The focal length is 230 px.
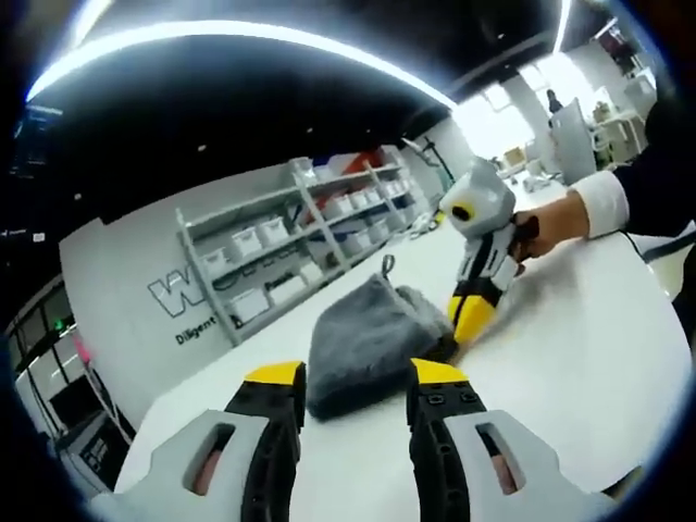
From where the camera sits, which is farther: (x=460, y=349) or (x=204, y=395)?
(x=204, y=395)

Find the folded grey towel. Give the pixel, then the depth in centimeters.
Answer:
(370, 339), 25.1 centimeters

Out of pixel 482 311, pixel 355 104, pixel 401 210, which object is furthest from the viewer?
pixel 401 210

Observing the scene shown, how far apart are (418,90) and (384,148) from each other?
65.02 inches

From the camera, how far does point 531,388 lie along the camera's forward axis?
10.8 cm

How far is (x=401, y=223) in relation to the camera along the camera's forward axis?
3.770 m

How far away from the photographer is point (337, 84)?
241.4 centimetres

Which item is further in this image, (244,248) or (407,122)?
(407,122)

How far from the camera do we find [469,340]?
206 millimetres

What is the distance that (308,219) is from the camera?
10.912ft

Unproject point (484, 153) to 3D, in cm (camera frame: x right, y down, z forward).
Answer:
(301.7, -244.4, 424.7)

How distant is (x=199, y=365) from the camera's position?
1888mm

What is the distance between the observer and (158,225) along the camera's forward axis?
2.007 metres

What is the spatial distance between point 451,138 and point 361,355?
231.66 inches

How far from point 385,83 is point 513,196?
12.430 ft

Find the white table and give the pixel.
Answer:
[587,359]

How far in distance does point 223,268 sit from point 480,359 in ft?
7.476

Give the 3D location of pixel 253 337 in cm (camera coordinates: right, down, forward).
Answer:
(-40.5, 31.5, 85.4)

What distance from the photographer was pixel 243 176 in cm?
297.5
